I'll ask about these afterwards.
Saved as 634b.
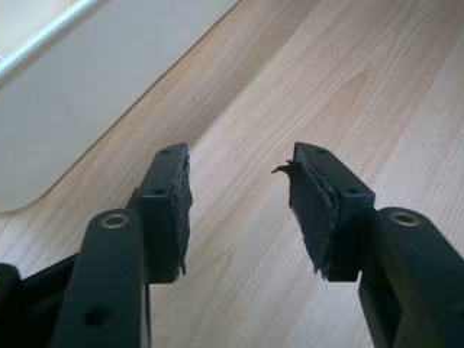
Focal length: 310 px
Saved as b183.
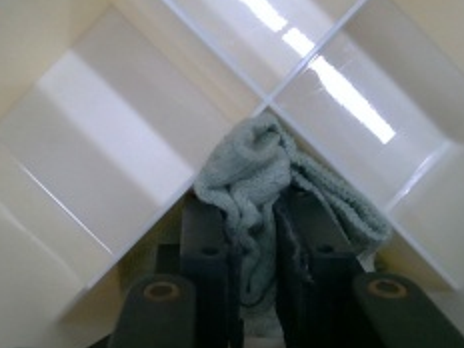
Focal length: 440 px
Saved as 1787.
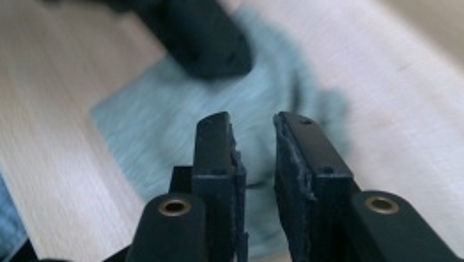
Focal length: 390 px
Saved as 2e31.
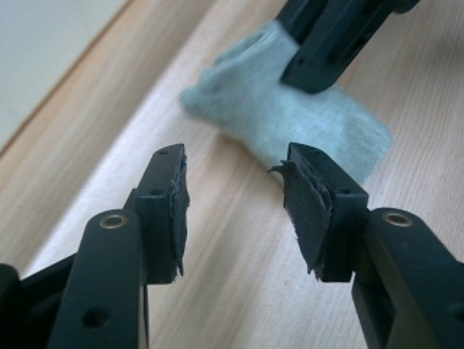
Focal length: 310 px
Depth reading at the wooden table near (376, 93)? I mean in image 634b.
Close to 7.8 inches.
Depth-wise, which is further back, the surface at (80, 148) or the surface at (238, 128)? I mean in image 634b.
The surface at (238, 128) is further.
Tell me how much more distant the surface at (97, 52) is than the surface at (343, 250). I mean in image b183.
Just about 2.4 inches.
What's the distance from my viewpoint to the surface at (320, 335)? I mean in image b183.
The depth is 2.9 inches.
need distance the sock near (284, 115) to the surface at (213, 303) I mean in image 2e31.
Around 3.3 inches, point to point.
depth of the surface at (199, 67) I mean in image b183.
I'd estimate 4.9 inches.
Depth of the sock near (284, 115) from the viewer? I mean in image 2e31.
The sock near (284, 115) sits about 5.2 inches away.
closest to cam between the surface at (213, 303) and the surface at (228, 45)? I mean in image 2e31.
The surface at (213, 303), I think.
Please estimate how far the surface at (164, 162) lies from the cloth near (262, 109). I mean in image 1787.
Somewhere around 1.7 inches.
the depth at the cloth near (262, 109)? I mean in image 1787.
That's 5.8 inches.
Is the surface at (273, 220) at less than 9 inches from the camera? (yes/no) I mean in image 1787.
Yes
